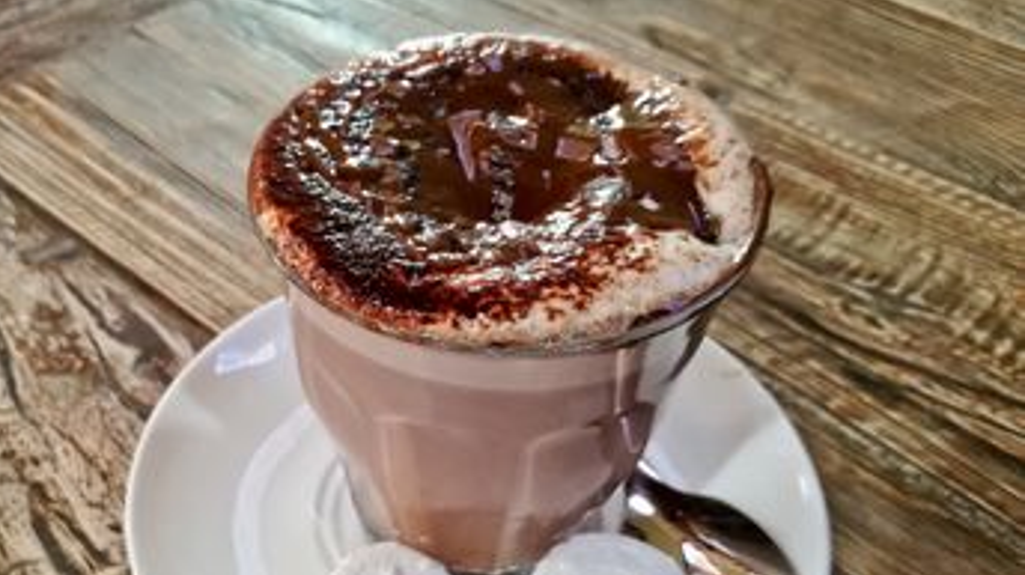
the hot chocolate width: 3 inches
